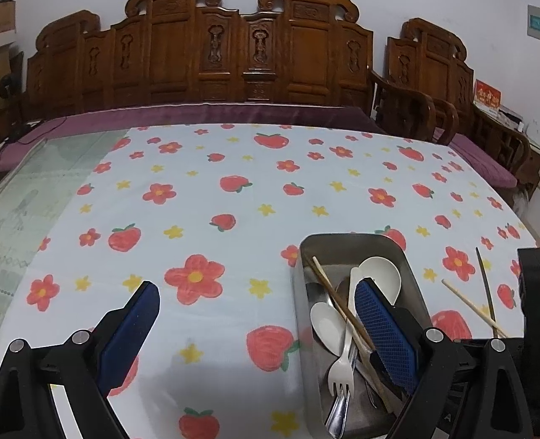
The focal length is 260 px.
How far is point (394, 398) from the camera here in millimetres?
179

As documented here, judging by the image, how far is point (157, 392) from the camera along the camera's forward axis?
17.9 cm

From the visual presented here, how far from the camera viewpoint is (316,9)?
0.965 m

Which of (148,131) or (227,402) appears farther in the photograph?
(148,131)

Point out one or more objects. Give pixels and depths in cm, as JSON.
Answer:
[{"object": "strawberry-print cloth", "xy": [216, 186], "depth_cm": 42.0}]

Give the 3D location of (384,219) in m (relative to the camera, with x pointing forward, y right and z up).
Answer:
(0.389, 0.186, -0.002)

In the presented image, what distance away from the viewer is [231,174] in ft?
1.478

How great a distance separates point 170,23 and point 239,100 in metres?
0.567

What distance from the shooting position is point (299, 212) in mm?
385

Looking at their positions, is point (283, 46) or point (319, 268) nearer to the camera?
point (319, 268)

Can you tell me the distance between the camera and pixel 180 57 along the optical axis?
3.415 ft

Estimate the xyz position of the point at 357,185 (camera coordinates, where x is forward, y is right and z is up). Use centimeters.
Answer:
(45.7, 16.3, 6.1)

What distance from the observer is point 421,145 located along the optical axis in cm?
67.1

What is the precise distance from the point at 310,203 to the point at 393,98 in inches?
34.49

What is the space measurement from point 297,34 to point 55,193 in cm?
122.6

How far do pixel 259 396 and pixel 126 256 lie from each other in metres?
0.231

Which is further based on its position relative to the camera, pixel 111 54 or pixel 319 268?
pixel 111 54

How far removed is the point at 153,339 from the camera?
21.9cm
